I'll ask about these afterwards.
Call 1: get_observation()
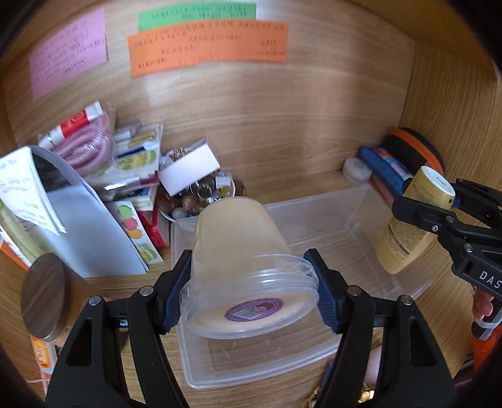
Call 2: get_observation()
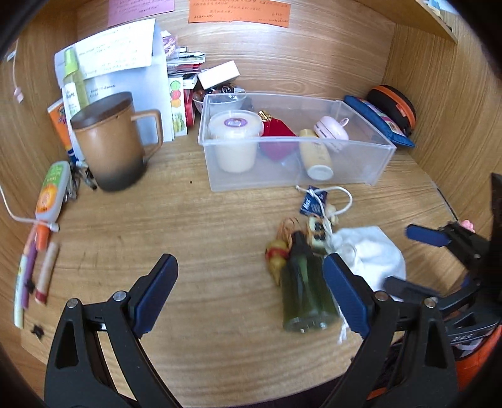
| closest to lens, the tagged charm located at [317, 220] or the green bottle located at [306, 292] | the green bottle |
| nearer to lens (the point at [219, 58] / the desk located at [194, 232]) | the desk located at [194, 232] |
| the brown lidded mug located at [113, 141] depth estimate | 17.5 cm |
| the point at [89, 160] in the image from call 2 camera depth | 17.4 cm |
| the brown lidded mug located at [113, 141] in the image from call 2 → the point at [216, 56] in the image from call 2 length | 29.2 cm |
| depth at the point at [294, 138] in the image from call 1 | 32.3 cm |
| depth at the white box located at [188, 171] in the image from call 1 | 23.2 cm |
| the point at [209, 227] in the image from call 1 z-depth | 11.1 cm |
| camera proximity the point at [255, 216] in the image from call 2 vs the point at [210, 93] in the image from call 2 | the point at [255, 216] in the image from call 2 |
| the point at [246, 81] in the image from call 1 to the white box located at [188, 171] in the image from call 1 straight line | 15.4 cm |
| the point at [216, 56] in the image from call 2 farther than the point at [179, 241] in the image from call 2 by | 13.1 cm |
